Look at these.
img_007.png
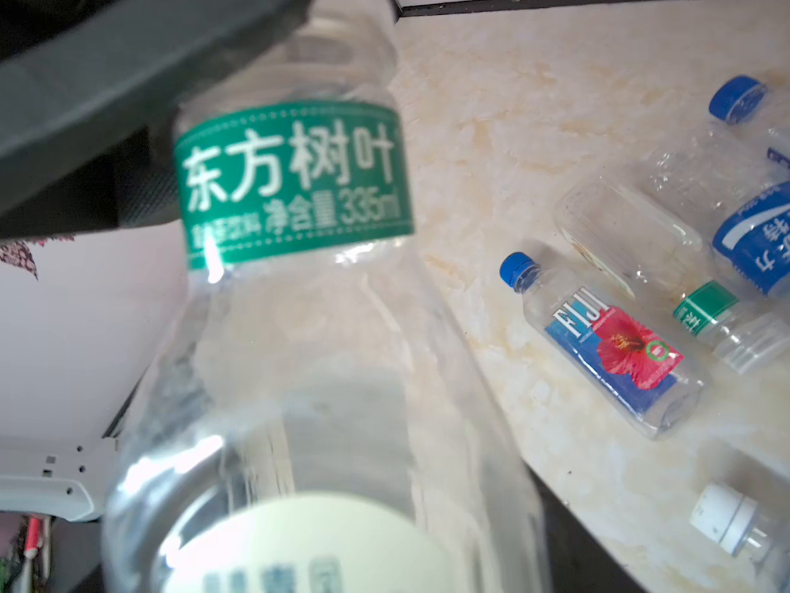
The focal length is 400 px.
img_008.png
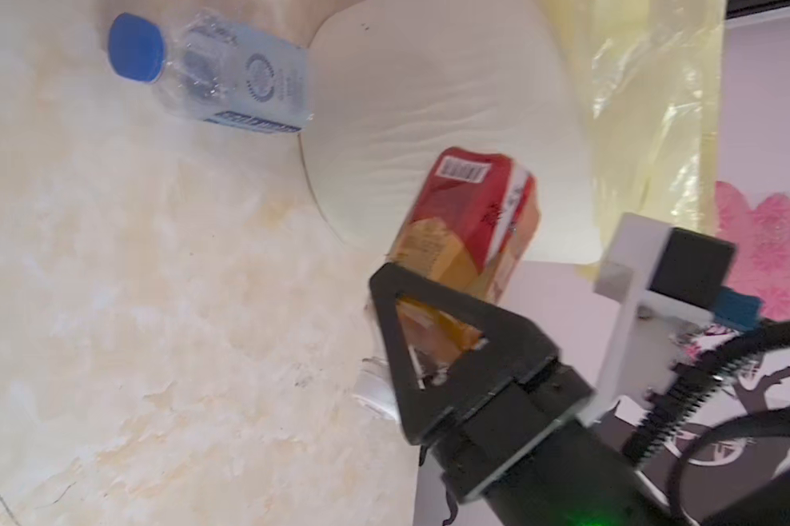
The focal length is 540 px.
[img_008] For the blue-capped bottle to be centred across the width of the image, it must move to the right.
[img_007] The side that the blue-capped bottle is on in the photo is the right.
